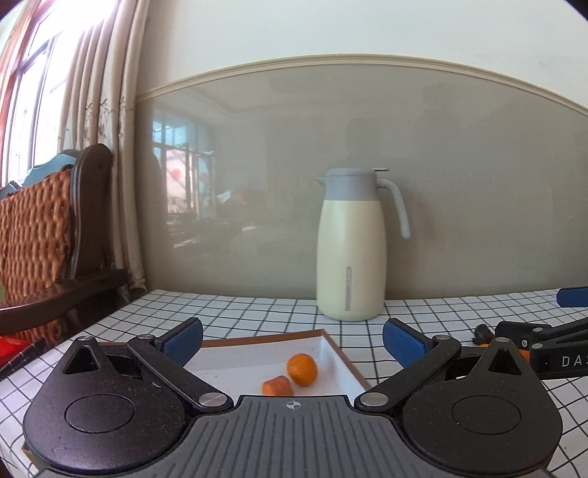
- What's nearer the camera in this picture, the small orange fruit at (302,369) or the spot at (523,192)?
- The small orange fruit at (302,369) is in front.
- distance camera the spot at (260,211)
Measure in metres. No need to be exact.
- It's about 0.62 m away.
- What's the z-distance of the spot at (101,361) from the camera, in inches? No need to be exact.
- That's 3 in.
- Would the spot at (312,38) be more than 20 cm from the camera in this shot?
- yes
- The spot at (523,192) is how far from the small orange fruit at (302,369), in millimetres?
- Somewhere around 663 mm.
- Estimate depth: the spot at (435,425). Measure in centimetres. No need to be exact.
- Its depth is about 5 cm.
